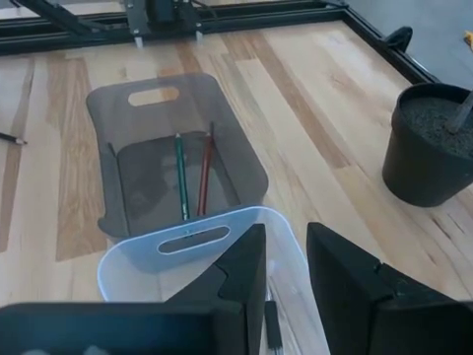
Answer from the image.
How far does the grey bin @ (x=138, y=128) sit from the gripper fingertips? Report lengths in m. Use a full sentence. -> The gap from the gripper tips to the grey bin @ (x=138, y=128) is around 0.331 meters.
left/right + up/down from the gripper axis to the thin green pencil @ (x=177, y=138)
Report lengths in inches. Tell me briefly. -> Shift 4.4 inches left and 1.6 inches down.
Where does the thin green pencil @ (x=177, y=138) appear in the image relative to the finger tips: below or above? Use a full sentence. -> The thin green pencil @ (x=177, y=138) appears above the finger tips in the image.
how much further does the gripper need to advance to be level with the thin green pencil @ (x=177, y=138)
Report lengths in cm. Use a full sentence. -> Along the gripper's pointing direction, the thin green pencil @ (x=177, y=138) lies ahead of the fingertips by 30.5 centimeters.
